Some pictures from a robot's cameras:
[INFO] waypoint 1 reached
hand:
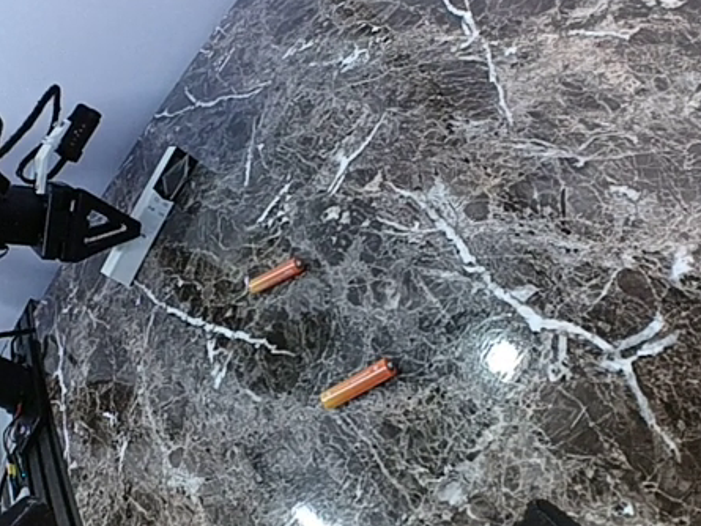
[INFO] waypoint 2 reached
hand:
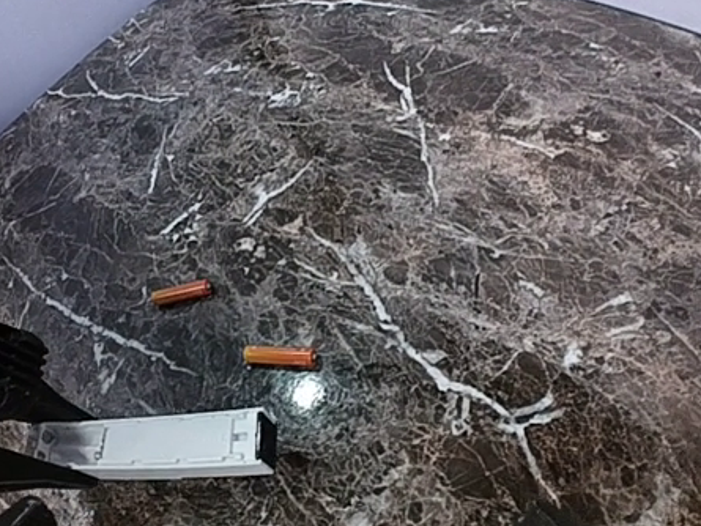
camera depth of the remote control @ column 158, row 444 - 9.7 inches
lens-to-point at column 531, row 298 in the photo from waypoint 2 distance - 11.5 inches
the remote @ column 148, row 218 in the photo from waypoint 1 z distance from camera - 20.7 inches
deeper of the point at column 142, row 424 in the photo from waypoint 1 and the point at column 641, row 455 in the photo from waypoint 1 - the point at column 142, row 424 in the photo from waypoint 1
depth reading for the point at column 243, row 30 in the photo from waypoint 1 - 25.7 inches
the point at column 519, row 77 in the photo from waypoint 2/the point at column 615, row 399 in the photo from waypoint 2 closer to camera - the point at column 615, row 399 in the photo from waypoint 2
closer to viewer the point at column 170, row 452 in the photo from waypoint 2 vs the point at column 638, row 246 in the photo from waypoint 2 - the point at column 170, row 452 in the photo from waypoint 2
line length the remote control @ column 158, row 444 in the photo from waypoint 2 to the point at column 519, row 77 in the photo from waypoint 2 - 14.2 inches
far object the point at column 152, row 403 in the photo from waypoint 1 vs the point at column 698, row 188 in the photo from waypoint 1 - the point at column 152, row 403 in the photo from waypoint 1
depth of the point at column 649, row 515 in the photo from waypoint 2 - 8.3 inches
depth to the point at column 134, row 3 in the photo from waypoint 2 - 28.4 inches
